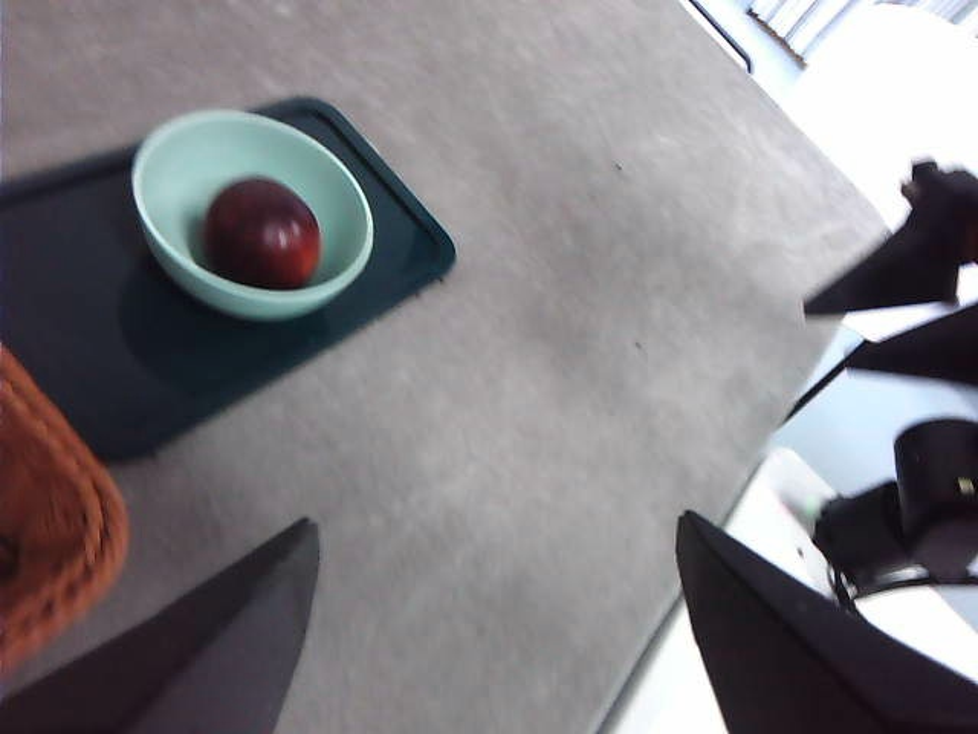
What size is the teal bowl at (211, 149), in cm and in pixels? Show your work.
Actual span ≈ 12.5 cm
Opposite edges: (162, 125), (334, 297)
Span in the image = √((334 − 162)² + (297 − 125)²) = 243 px
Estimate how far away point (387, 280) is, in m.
0.458
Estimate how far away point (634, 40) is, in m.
0.797
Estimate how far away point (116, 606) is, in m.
0.305
